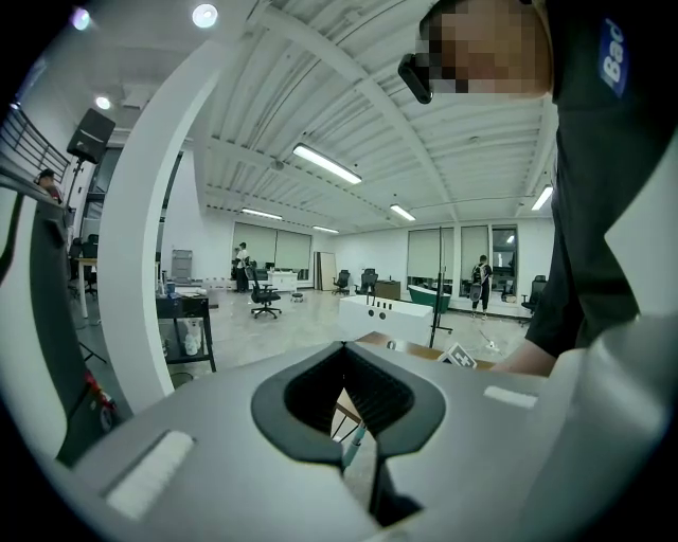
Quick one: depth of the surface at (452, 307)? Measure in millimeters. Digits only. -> 4069
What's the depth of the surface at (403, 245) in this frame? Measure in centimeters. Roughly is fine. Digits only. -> 485
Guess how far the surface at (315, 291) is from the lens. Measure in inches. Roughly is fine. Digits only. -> 234
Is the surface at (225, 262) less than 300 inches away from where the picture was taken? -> Yes
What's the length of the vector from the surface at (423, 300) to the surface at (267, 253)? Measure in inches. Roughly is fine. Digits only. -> 200
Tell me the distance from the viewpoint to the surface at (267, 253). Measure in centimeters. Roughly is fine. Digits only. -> 509
